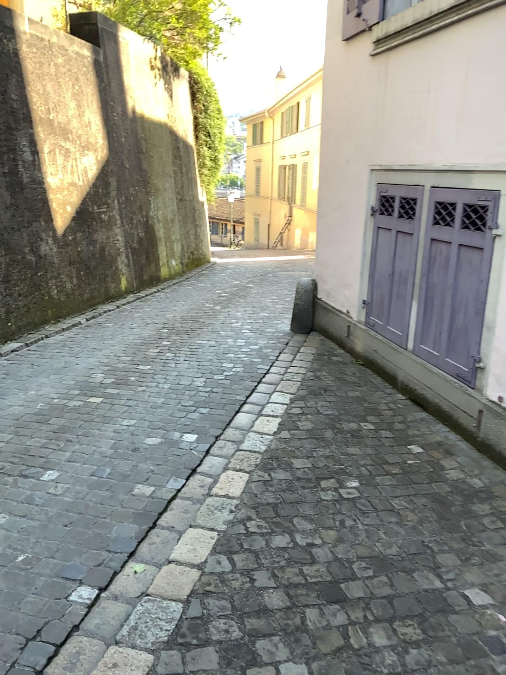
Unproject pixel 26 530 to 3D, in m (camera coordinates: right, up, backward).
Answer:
(-0.94, -0.81, -2.33)

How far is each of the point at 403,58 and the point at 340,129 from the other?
37.8 inches

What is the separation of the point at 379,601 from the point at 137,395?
7.69ft

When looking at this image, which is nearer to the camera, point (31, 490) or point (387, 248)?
point (31, 490)

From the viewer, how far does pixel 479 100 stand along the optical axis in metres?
3.10

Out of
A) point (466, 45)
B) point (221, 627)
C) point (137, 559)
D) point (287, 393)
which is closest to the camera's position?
point (221, 627)

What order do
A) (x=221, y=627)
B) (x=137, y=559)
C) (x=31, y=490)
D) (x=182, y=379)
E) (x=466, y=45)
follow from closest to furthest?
1. (x=221, y=627)
2. (x=137, y=559)
3. (x=31, y=490)
4. (x=466, y=45)
5. (x=182, y=379)

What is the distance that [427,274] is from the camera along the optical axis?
377 cm

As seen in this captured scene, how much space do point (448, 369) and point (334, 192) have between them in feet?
6.92

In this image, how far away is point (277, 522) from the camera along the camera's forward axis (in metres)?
2.39

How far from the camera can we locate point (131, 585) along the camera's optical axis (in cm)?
203

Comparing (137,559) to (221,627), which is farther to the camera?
(137,559)

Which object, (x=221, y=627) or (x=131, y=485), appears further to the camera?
(x=131, y=485)

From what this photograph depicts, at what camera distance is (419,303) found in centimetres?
387

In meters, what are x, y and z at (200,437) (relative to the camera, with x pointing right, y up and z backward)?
(-0.31, -0.59, -3.25)

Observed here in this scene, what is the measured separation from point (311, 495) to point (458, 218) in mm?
1920

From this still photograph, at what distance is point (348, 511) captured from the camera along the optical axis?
99.8 inches

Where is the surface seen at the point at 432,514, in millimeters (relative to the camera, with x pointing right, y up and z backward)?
(824, -826, -2598)

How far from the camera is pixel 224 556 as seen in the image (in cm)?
215

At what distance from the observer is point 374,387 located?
4152 millimetres

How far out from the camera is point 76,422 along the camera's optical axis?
11.3 feet

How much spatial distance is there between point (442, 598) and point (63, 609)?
4.44 ft

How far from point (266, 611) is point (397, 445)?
160 centimetres
